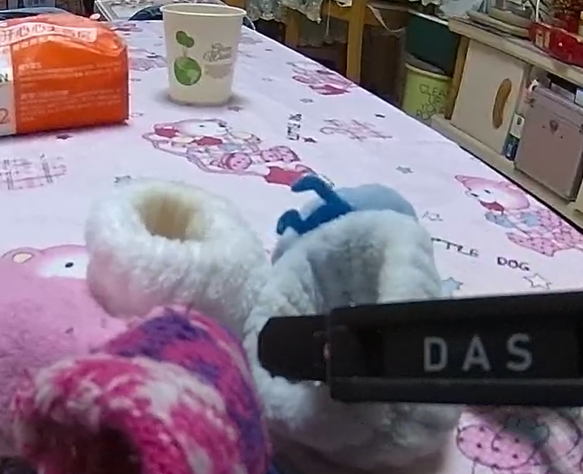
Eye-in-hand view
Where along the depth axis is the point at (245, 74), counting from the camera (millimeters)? 607 mm
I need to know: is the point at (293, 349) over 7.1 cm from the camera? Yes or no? yes
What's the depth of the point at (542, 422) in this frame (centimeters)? 20.6 cm
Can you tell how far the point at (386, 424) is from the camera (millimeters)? 158 mm
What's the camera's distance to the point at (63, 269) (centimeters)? 24.7 cm
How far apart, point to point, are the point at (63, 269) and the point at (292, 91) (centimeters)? 36.5 cm
